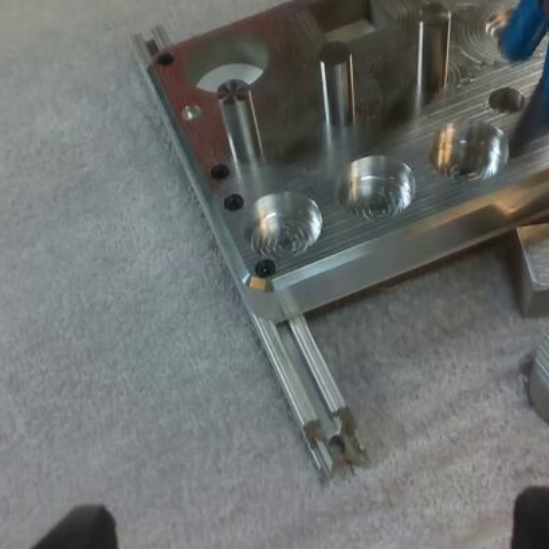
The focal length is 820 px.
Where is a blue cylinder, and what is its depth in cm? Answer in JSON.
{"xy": [528, 24], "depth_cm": 36.4}
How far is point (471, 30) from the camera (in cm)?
46.3
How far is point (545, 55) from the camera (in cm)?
44.7
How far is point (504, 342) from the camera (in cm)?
42.7
